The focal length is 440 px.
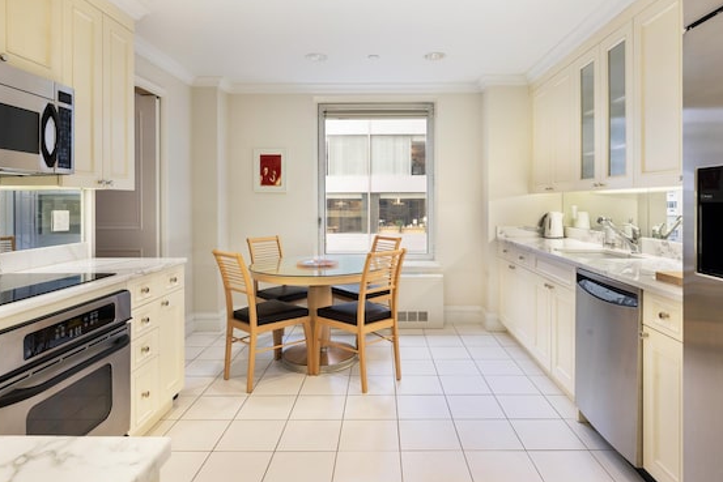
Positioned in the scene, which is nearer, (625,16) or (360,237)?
(625,16)

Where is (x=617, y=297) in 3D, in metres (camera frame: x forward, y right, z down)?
(2.04, 1.22, 0.27)

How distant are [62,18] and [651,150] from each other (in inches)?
122

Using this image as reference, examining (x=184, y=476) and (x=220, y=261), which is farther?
(x=220, y=261)

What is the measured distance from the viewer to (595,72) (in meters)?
2.90

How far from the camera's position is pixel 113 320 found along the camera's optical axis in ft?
6.89

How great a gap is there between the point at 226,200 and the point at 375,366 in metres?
2.36

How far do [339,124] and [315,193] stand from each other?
794 mm

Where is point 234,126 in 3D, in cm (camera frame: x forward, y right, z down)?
(461, -131, -120)

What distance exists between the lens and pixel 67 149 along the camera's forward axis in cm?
220

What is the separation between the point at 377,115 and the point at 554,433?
3405 mm

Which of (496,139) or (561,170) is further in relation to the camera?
(496,139)

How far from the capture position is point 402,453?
224 centimetres

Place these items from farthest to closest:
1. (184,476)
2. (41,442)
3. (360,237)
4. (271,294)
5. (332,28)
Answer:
(360,237) > (271,294) > (332,28) > (184,476) > (41,442)

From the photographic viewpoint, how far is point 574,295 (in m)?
2.60

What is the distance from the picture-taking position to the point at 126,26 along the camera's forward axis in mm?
2736

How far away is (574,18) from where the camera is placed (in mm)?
2872

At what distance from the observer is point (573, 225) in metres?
3.90

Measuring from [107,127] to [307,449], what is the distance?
212 centimetres

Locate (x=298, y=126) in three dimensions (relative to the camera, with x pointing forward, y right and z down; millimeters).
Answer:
(4604, -650, -1205)

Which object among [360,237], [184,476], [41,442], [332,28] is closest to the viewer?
[41,442]

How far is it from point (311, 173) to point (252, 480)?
3.12m

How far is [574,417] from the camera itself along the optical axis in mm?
2576
